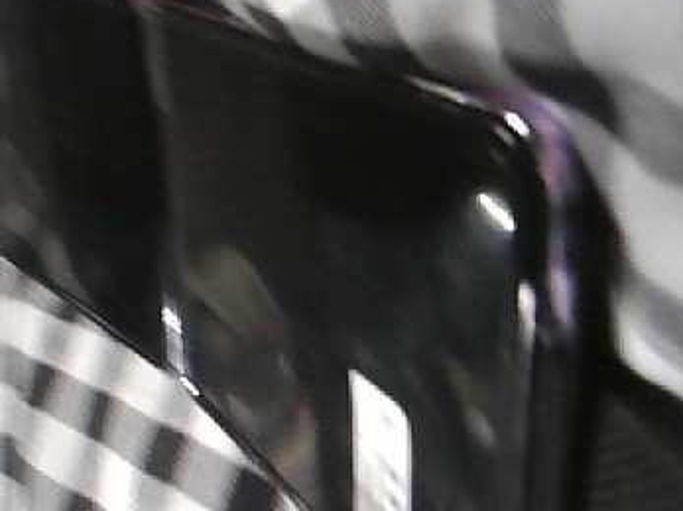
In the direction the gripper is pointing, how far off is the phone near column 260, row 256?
Roughly 0.8 inches.
